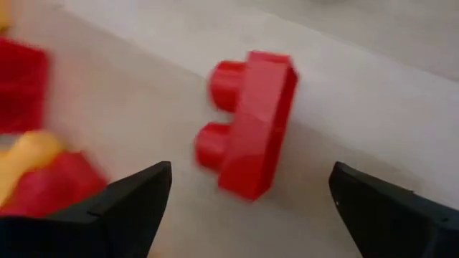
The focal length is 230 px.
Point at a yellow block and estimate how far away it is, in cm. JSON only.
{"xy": [36, 149], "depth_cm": 15.0}
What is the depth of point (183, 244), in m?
0.148
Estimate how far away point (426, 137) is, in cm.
11.3
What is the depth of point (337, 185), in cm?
9.9
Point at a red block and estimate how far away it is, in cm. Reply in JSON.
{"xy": [252, 85], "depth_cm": 10.1}
